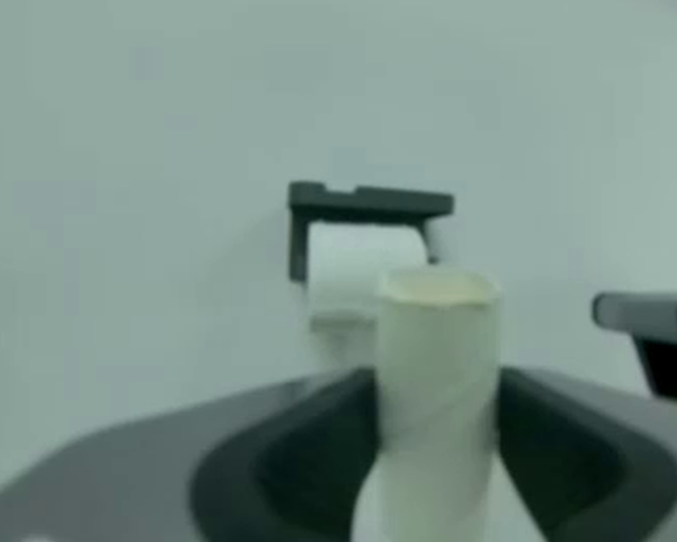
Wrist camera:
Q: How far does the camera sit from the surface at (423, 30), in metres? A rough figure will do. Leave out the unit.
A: 0.39
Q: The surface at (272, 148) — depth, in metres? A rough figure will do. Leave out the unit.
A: 0.37
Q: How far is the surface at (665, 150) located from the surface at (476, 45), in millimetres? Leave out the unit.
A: 592
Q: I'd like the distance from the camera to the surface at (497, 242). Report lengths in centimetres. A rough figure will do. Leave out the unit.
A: 41
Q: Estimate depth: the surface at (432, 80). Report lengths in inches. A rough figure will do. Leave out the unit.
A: 15
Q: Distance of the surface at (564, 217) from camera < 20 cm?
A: no
